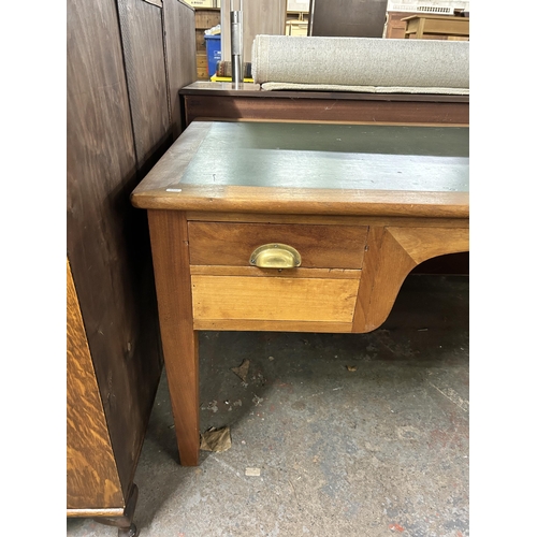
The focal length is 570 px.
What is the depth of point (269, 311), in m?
1.59
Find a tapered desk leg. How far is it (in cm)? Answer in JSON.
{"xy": [177, 327], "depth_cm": 160.2}
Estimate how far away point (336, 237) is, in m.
1.49
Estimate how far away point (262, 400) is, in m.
2.19
